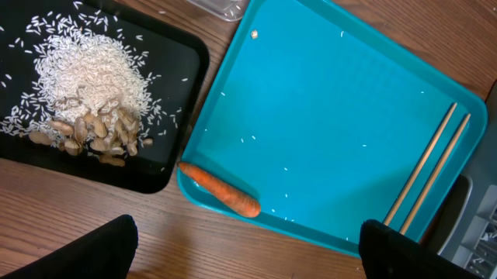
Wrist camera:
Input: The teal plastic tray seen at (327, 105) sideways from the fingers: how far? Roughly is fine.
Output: Right: 11 cm.
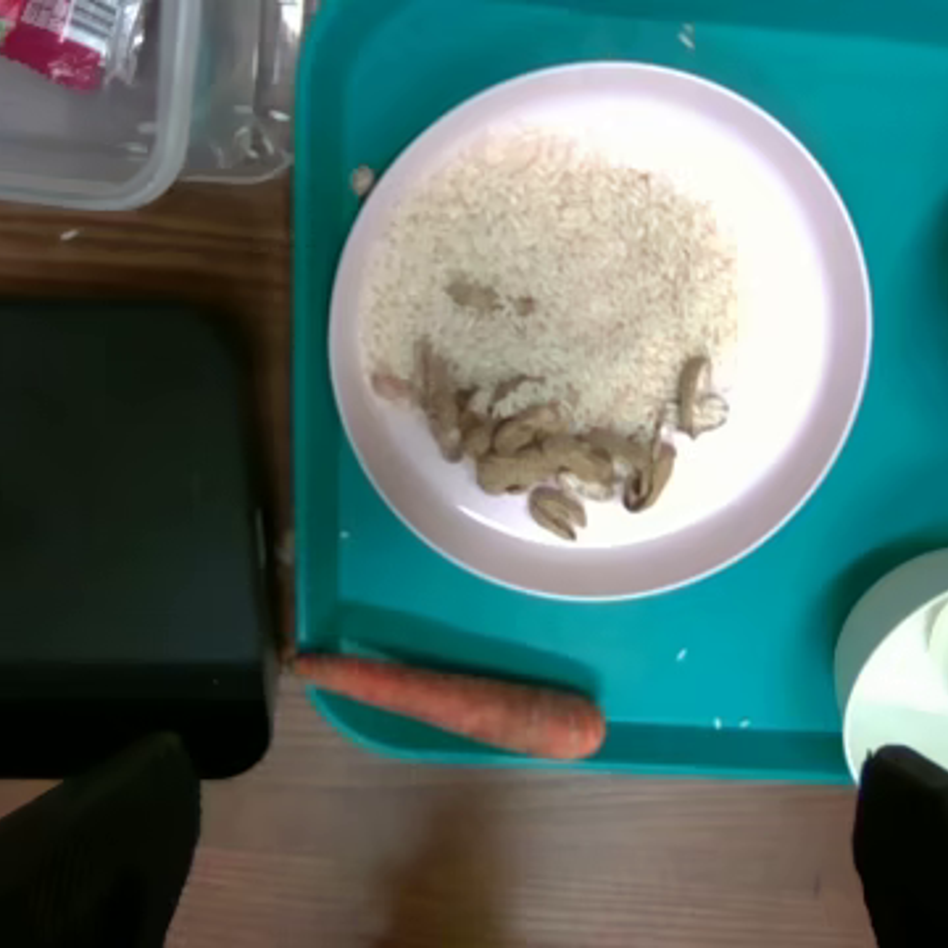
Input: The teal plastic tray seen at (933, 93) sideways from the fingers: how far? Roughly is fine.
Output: Right: 14 cm.
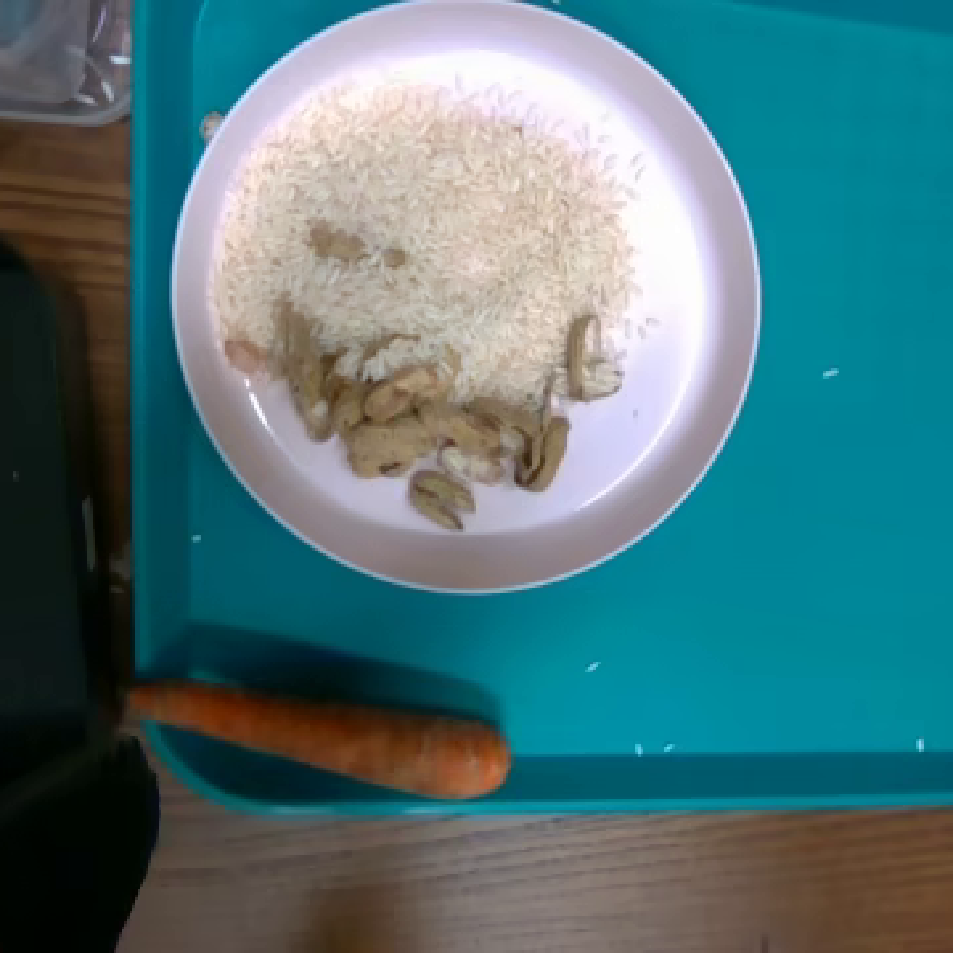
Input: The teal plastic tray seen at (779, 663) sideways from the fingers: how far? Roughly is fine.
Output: Right: 8 cm.
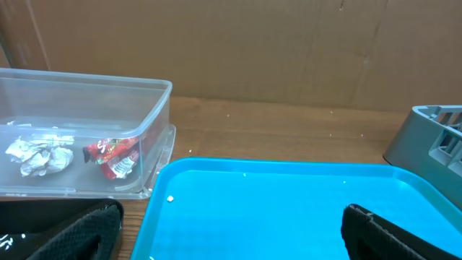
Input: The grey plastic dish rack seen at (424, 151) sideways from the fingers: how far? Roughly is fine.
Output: Right: 30 cm.
